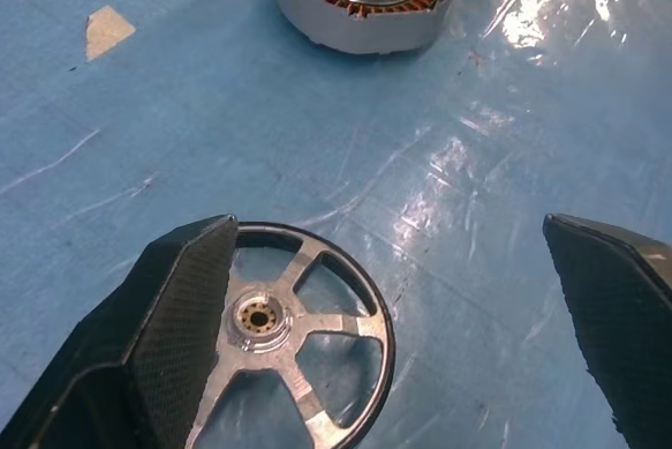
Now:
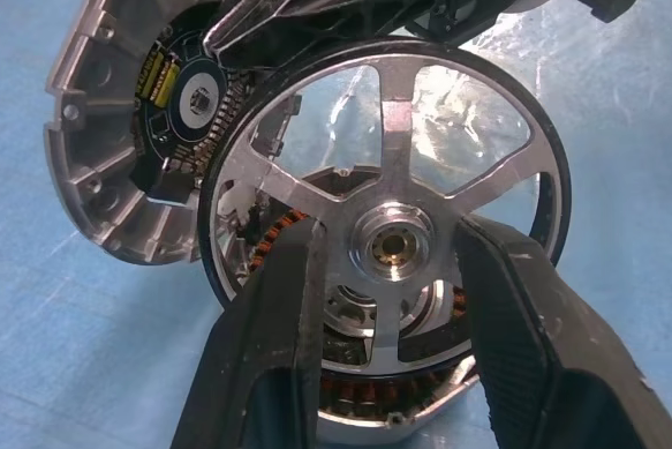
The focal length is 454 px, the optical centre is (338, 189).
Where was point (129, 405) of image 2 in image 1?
[204, 8]
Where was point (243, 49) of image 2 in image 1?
out of view
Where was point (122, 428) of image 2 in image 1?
[198, 16]
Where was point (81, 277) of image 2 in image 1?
out of view
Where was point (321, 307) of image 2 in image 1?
on the gripper
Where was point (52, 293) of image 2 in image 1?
out of view
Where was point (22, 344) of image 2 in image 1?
out of view
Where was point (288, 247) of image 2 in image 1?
on the gripper
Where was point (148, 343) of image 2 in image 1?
out of view
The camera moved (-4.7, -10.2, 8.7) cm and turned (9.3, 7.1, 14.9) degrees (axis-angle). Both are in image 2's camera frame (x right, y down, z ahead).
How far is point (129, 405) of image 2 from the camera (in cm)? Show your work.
In image 1: (204, 8)
Lens distortion: small
Without the rotation = (204, 8) rotated by (-9.3, -7.1, -14.9) degrees = (114, 129)
Parallax in y = 129 − 405 = -276 px
Pixels from centre = 129 − 189 = -60 px
Depth = (focal length × move down − pixels from centre × move ahead) ÷ parallax = (454 × (-10.2) − (-60) × 8.7) ÷ (-276) = (-4630.8 − (-522)) ÷ (-276) = -4108.8 ÷ (-276) = 14.9 cm
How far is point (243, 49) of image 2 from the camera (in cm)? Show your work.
In image 1: out of view, so can't triangulate
Depth ≈ 10.2 cm
